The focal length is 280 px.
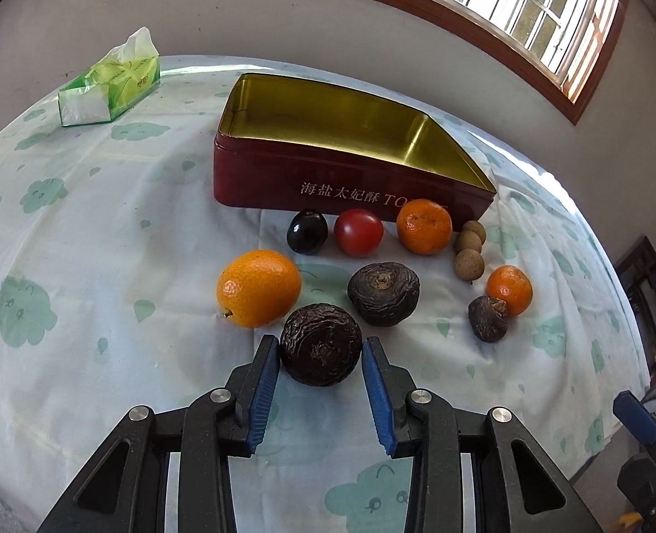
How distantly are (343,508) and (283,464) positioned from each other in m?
0.035

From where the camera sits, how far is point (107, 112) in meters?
0.201

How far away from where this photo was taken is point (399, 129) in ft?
1.073

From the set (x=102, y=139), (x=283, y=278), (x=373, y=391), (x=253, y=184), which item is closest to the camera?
(x=373, y=391)

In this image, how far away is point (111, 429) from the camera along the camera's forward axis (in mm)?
78

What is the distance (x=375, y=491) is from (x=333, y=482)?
21 mm

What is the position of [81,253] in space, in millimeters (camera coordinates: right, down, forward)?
(-151, -9, 120)

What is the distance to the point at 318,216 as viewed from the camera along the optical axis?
163 mm

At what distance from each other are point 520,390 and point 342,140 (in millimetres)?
289

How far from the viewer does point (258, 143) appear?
14.6cm

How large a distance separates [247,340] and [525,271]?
0.274m

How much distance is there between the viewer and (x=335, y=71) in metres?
0.586

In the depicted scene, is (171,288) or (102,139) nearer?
(171,288)

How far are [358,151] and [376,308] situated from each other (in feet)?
0.660

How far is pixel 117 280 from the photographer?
0.121 meters

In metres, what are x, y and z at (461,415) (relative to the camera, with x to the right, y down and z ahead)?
(0.042, 0.047, 0.071)

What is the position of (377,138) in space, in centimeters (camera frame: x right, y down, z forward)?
(6.2, -15.9, 31.6)

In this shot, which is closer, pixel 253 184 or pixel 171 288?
pixel 171 288

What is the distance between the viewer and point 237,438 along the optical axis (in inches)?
2.43

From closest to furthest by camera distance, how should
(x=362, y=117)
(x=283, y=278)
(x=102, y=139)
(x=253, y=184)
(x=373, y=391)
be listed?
(x=373, y=391)
(x=283, y=278)
(x=253, y=184)
(x=102, y=139)
(x=362, y=117)

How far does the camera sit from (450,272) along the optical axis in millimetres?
197

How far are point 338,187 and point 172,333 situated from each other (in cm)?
13.5
